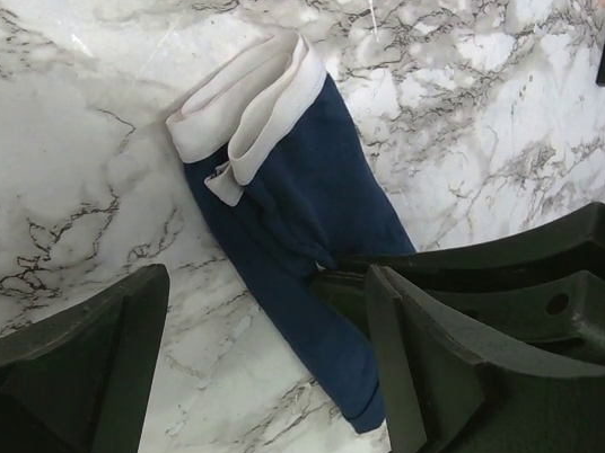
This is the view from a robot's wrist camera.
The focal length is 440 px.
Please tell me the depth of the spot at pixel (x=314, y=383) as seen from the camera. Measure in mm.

Approximately 260 mm.

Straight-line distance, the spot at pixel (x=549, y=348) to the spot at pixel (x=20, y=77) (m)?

approx 0.181 m

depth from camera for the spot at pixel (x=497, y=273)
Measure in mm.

Around 167 mm.

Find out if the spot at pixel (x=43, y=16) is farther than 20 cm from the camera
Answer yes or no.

no

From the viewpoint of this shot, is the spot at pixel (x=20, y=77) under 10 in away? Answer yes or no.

yes

